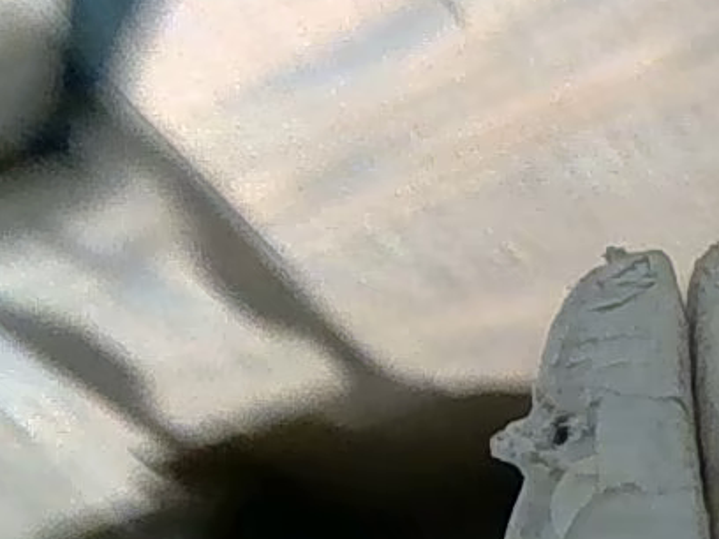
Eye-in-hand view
If I'm looking through this camera, how far away is the spot at 406,485? Roughly 58.8 cm.
Quick one: depth of the spot at 201,88? Roughly 38.2 cm.
In this picture, how far from the camera is the spot at 584,9? Roughly 35.7 cm.
Check whether the distance from the camera to the spot at 332,265 is below 20 cm. (Y/N) N.
camera to the spot at 376,152 distance pls Roughly 40.3 cm.
camera to the spot at 453,321 distance pls Roughly 48.3 cm.
